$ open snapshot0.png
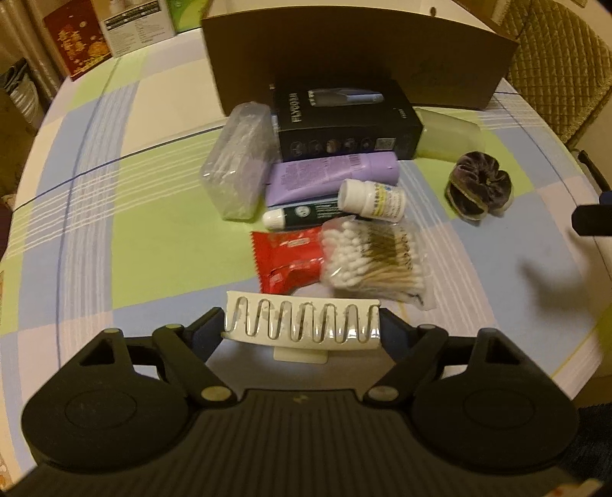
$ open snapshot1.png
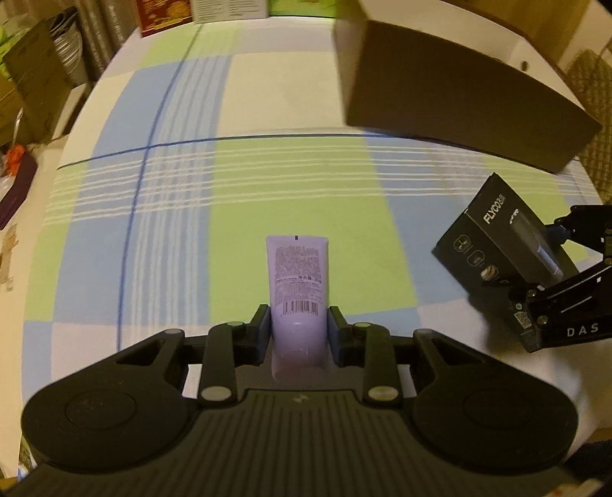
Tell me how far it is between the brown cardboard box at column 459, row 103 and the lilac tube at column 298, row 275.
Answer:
approximately 22.3 cm
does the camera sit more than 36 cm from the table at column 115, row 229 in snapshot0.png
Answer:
no
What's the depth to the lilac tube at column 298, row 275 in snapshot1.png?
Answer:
approximately 13.4 cm
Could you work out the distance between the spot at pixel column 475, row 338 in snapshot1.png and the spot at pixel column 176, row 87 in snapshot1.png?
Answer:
approximately 41.5 cm
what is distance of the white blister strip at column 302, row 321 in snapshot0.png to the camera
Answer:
approximately 13.3 cm
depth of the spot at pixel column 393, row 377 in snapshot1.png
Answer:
approximately 6.8 cm
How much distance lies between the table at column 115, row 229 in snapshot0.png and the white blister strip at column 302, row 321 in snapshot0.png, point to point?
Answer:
approximately 19.2 cm
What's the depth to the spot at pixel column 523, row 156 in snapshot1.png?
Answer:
approximately 27.0 cm
